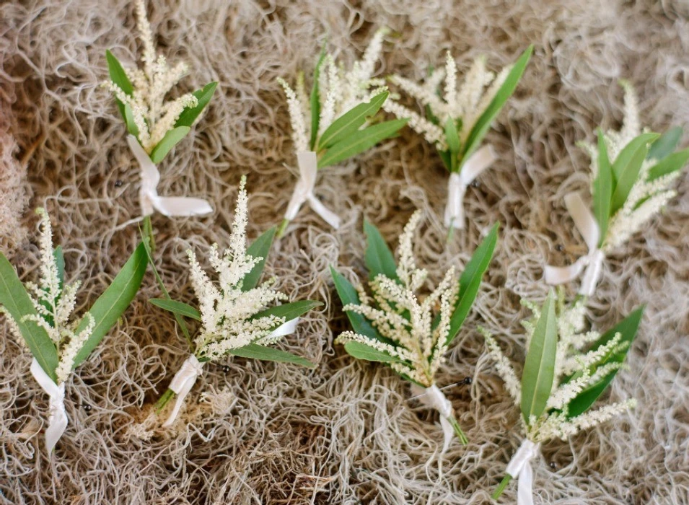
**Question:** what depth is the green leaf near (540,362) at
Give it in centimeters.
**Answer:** 42.9

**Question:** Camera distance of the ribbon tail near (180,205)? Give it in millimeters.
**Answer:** 449

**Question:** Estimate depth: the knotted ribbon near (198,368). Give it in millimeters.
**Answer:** 429

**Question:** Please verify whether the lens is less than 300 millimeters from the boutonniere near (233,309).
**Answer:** no

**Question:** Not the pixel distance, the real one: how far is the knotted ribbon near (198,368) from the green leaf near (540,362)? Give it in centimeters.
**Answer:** 16.0

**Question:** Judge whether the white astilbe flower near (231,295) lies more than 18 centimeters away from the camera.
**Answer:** yes

